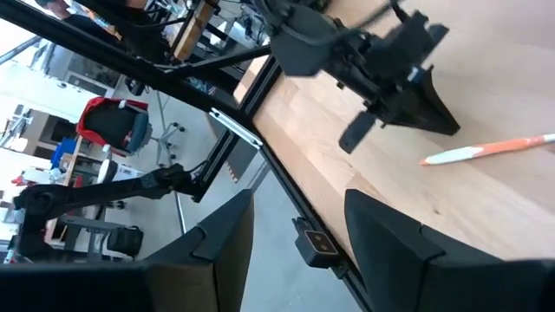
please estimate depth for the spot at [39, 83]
~4.39 metres
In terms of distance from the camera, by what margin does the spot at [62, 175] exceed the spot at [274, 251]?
~2.42 metres
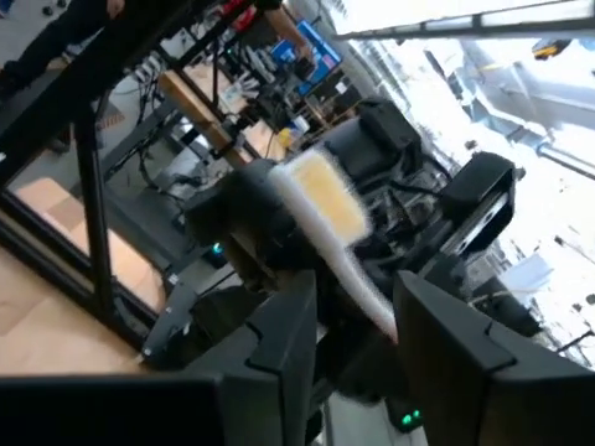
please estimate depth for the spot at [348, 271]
~0.18 metres
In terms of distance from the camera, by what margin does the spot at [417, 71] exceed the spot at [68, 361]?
~4.43 metres
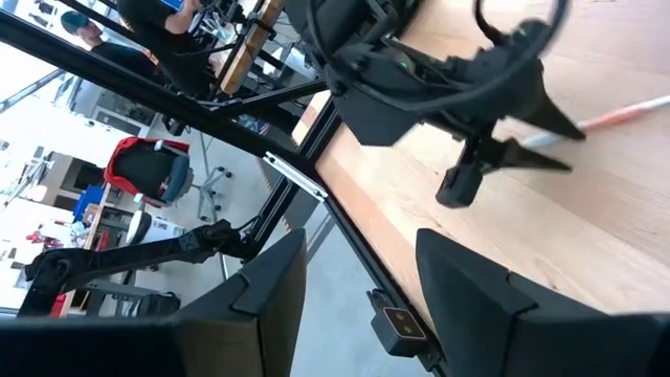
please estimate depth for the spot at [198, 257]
~0.74 metres
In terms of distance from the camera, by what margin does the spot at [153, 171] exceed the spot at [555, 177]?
~3.15 metres
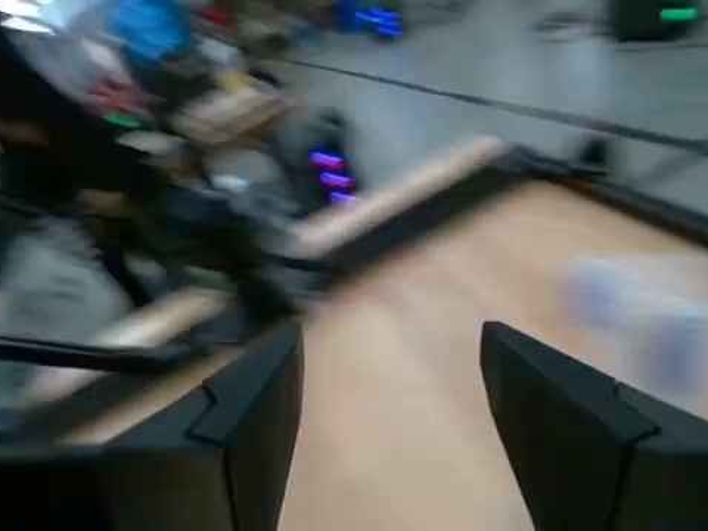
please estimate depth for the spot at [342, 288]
~0.54 metres
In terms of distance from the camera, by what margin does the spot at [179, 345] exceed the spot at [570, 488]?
~0.47 metres
